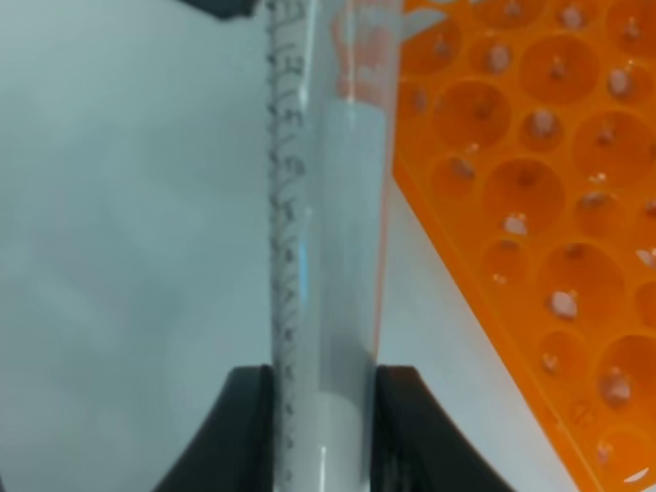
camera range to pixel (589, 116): 29.6 cm
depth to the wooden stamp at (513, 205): Not in this picture
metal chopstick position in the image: Not in this picture
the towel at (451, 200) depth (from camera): No towel in view
